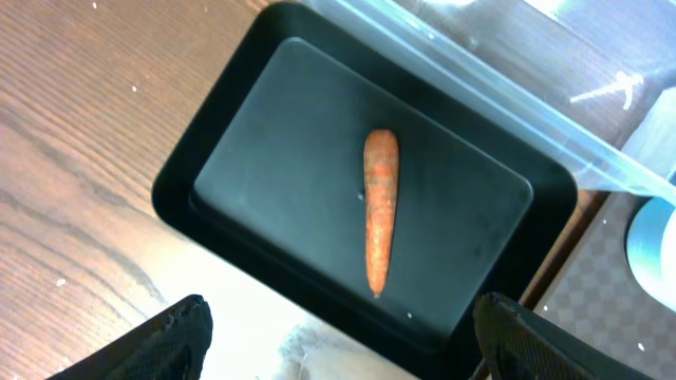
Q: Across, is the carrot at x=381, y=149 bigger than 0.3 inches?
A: Yes
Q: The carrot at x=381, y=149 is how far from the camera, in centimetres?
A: Approximately 25.8 centimetres
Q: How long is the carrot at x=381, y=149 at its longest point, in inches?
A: Approximately 5.0 inches
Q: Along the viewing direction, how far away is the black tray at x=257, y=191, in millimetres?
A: Approximately 282 millimetres
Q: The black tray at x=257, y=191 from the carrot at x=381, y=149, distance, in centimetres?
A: Approximately 10.7 centimetres
